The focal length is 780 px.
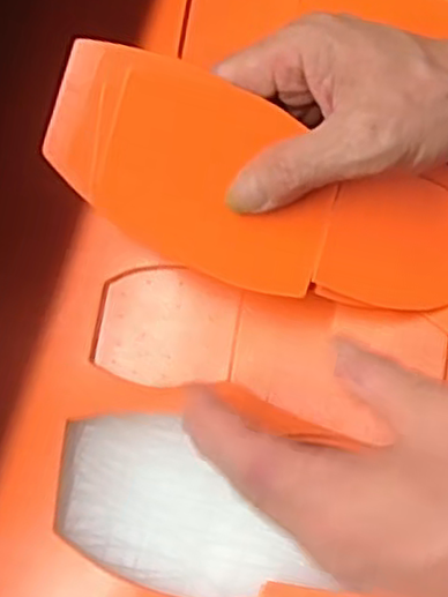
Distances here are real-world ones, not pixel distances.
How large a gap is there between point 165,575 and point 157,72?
0.702 ft

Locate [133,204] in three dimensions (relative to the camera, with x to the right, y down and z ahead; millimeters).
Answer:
(-37, -39, 322)

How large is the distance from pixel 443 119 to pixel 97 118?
0.456ft

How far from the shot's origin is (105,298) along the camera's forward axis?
37.8cm

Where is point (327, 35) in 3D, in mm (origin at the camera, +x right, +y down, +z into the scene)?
(41, -104, 301)

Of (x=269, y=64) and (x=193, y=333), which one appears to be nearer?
(x=269, y=64)

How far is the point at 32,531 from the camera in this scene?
1.175 feet

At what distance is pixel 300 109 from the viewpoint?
12.84 inches

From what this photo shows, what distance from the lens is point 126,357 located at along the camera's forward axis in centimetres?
37.0

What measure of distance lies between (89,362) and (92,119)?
11.4 centimetres

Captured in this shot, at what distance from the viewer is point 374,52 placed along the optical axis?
0.299 m

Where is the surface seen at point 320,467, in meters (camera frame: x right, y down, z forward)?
(0.032, 0.055, 0.256)

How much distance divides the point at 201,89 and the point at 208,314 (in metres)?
0.108

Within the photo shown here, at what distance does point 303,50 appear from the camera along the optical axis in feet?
1.001

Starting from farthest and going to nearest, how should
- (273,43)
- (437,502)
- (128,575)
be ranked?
(128,575) → (273,43) → (437,502)

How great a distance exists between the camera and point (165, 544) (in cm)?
35.1

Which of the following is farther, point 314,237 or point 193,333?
point 193,333

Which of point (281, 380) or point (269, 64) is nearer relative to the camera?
point (269, 64)

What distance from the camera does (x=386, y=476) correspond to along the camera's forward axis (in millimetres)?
243

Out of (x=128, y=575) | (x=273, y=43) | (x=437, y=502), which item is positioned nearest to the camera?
(x=437, y=502)

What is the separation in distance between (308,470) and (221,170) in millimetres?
129

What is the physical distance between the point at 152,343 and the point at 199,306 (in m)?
0.028

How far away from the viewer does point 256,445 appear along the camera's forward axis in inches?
10.75
